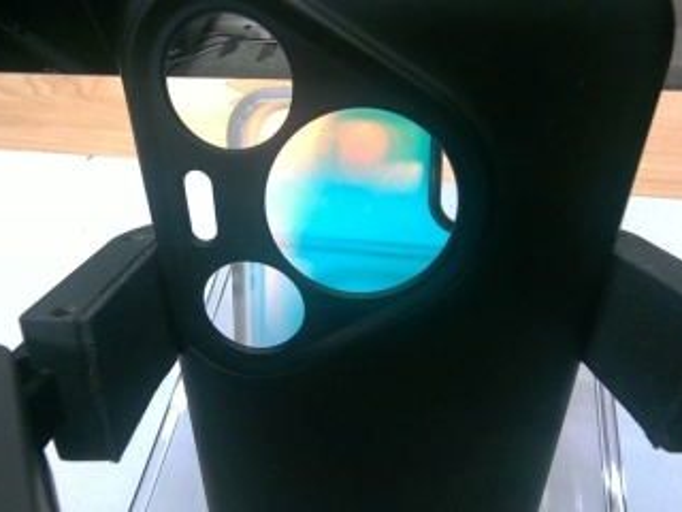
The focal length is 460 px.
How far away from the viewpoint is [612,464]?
151 millimetres

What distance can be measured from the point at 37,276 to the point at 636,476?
0.269m

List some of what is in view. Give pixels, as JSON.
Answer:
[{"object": "black phone case", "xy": [525, 129]}]

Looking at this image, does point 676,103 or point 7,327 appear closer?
point 7,327

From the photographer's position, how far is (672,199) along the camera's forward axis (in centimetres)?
21.5

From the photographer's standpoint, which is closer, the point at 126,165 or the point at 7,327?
the point at 7,327

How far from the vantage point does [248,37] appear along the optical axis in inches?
61.99

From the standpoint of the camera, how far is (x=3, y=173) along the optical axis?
279 millimetres

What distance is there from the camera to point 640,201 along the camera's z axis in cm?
21.7

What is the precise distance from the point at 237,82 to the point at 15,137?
16.7cm

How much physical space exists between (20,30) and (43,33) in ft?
0.171

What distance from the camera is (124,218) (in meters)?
0.245

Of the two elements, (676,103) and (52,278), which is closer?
(52,278)

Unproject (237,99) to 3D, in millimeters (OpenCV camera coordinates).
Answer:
(-72, -109, 322)

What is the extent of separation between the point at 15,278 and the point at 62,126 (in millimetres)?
149

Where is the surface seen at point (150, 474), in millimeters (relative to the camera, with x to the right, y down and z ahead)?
(-71, 82, 172)

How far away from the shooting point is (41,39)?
121.6cm

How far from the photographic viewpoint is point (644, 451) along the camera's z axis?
0.501 ft
